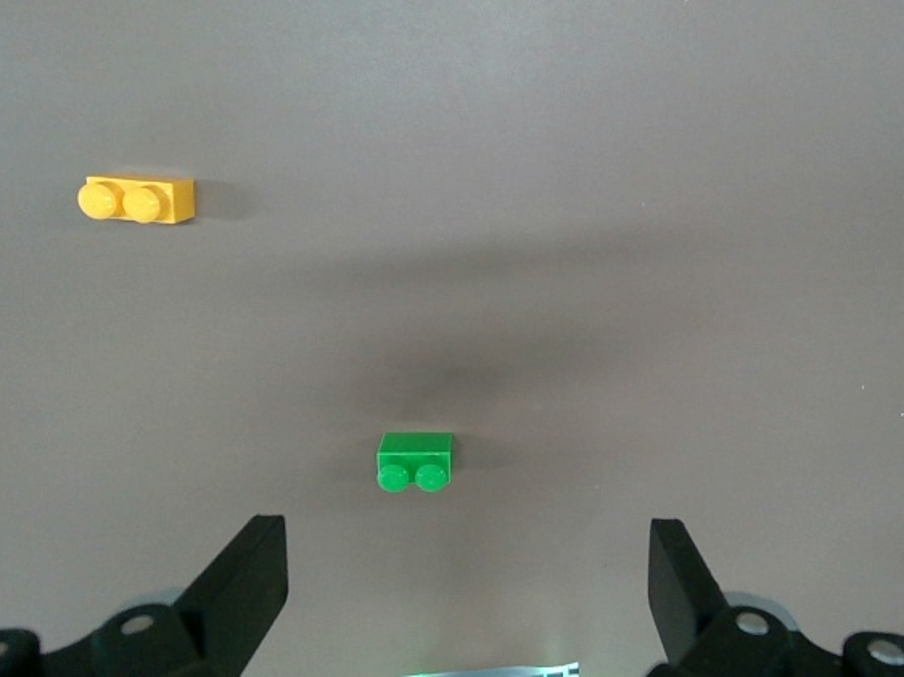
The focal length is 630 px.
### Would the centre of the photo get closer to the yellow block at x=148, y=201 if the yellow block at x=148, y=201 were nudged slightly leftward?
No.

### Which vertical rule-of-thirds line is the yellow block at x=148, y=201 farther from: left or right?
Right.

